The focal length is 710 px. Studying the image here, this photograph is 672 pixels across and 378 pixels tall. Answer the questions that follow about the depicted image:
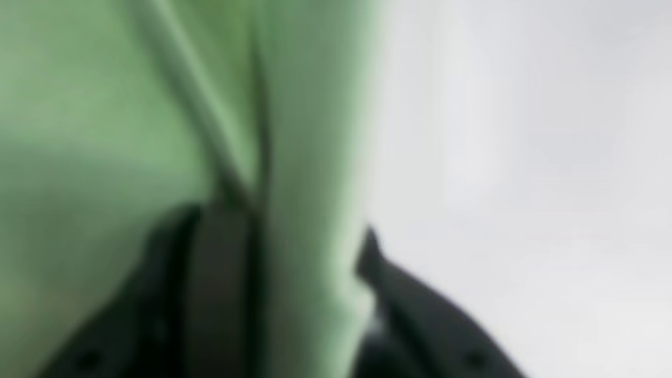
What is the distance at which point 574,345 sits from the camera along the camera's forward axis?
0.111 m

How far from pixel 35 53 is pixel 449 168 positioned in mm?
71

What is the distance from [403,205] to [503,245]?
0.017m

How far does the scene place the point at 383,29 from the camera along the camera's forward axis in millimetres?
114

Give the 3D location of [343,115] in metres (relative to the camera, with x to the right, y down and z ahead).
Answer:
(0.001, -0.011, 0.109)

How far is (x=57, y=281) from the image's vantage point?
118mm

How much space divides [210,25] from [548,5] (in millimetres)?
53

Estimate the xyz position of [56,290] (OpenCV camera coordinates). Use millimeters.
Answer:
(-49, 18, 118)

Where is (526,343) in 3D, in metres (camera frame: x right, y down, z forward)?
(0.030, 0.025, 0.112)

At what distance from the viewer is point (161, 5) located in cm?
11.8

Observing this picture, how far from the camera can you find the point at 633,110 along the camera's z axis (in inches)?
4.56

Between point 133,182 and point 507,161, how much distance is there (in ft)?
0.200

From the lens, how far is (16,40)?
0.120 meters

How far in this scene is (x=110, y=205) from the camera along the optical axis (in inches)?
4.67

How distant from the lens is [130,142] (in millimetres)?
118

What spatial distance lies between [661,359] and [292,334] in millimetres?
59

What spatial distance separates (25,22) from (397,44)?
0.062 metres

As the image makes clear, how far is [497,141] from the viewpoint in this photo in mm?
116
